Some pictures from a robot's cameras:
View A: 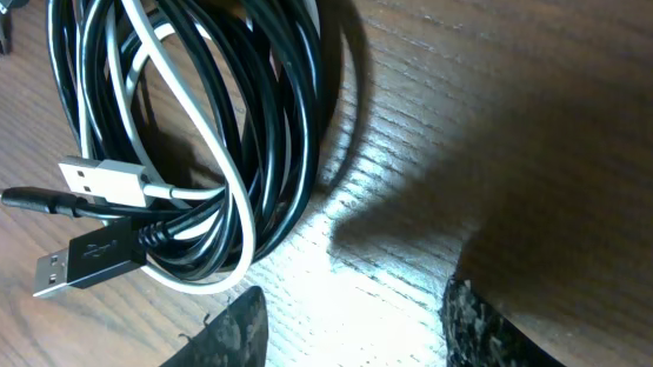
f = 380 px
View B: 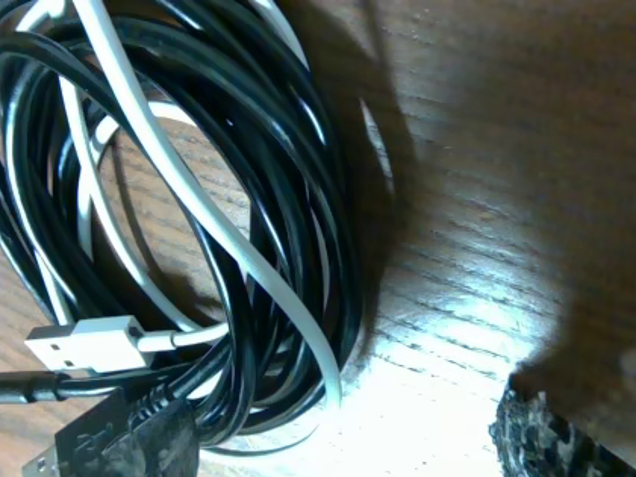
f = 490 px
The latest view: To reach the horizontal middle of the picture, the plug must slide right.
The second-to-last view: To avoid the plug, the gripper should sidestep right.
